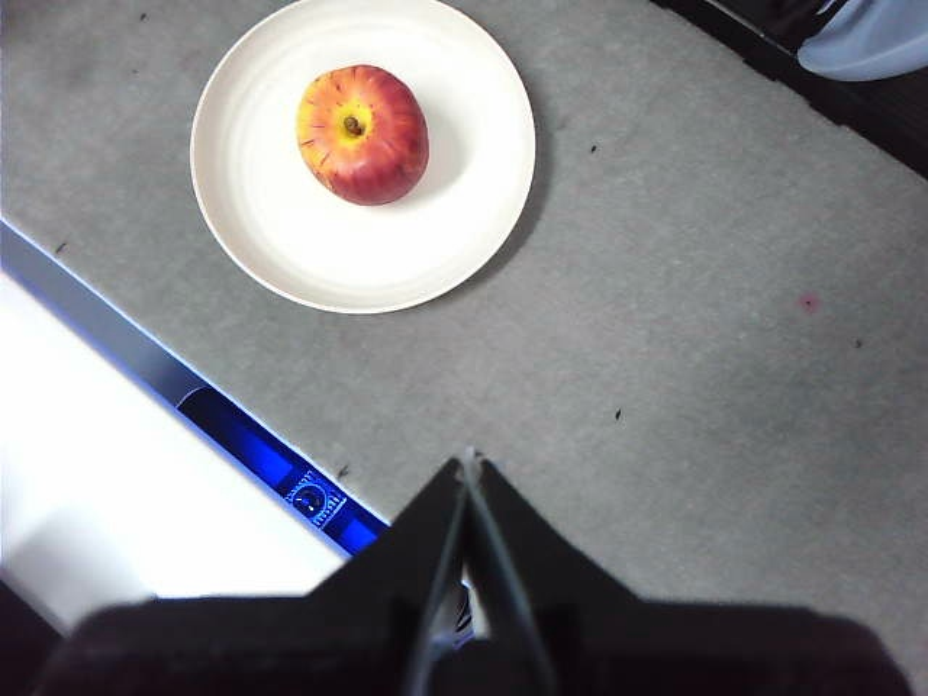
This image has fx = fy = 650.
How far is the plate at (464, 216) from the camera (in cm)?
37.6
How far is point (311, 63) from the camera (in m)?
0.406
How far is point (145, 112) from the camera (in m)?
0.408
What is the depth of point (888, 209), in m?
0.402
